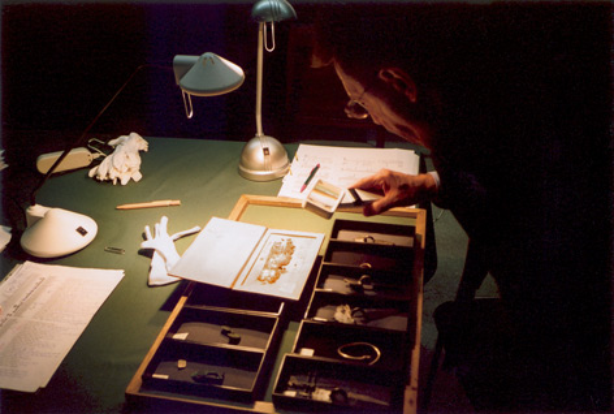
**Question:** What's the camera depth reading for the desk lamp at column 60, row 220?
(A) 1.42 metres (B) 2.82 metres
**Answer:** A

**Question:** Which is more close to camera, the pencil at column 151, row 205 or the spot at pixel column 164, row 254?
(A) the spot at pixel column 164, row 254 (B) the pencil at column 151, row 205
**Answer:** A

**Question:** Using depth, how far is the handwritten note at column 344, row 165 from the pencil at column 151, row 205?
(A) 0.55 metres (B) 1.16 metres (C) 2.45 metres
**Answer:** A

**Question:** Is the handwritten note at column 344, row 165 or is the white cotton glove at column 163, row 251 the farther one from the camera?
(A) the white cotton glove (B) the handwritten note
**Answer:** B

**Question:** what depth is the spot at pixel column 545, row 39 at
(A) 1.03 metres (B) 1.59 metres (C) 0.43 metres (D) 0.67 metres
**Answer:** A

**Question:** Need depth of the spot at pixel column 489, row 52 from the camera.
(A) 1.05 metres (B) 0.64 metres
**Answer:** A

